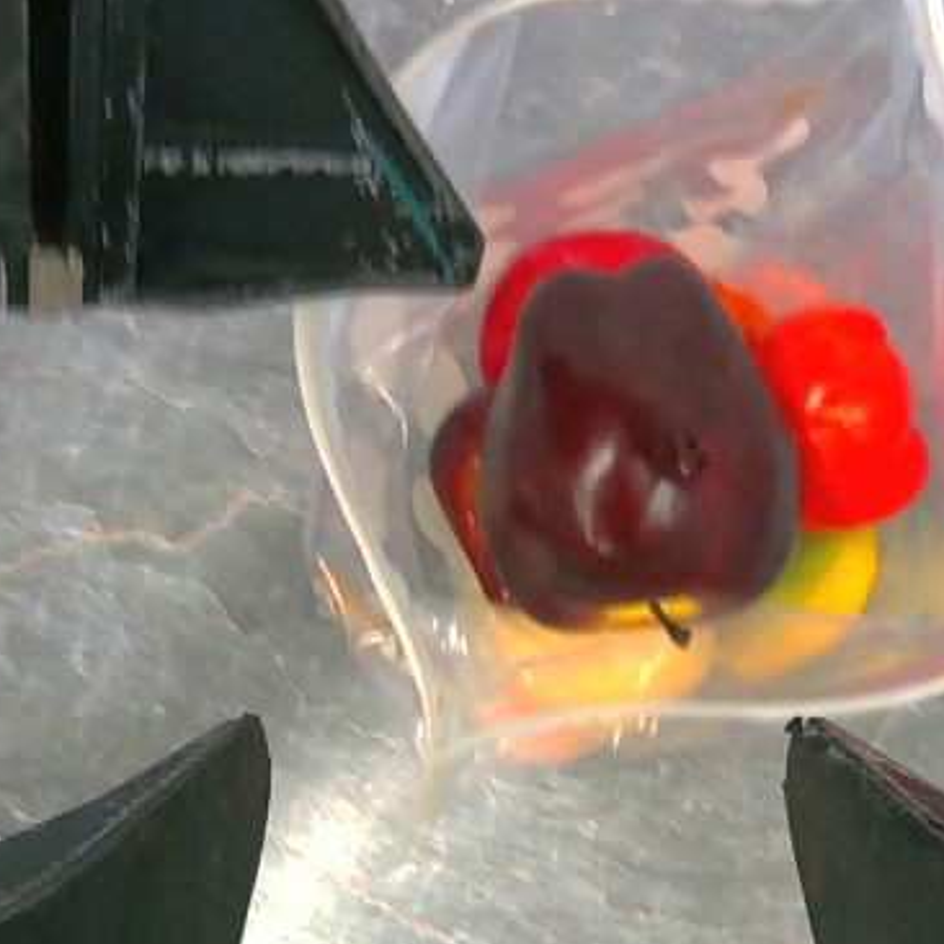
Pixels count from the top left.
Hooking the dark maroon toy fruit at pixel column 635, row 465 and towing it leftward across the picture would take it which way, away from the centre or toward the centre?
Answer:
toward the centre
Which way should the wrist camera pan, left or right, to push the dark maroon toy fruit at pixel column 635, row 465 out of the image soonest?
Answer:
left
